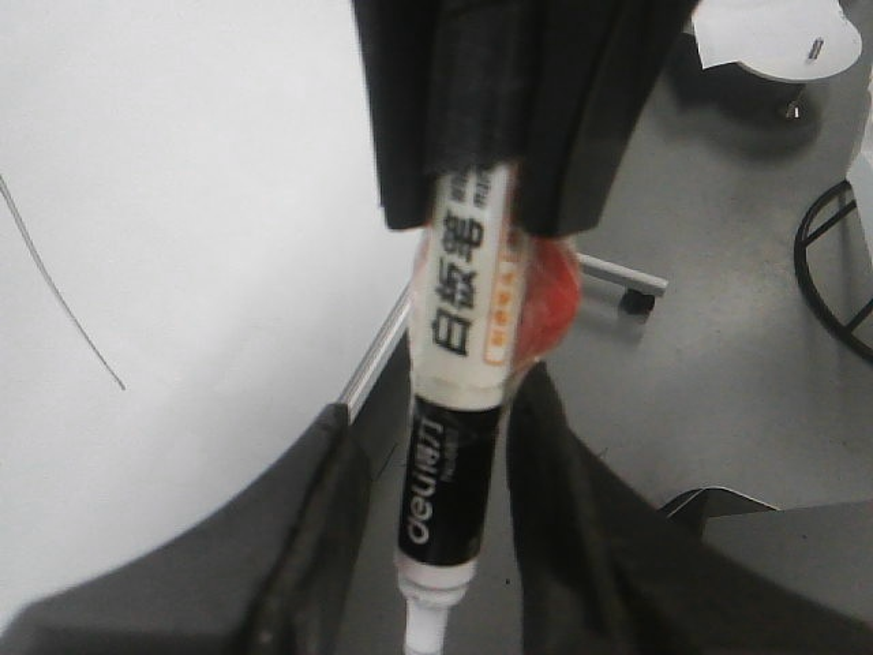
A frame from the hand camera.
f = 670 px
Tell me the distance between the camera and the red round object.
10.5 cm.
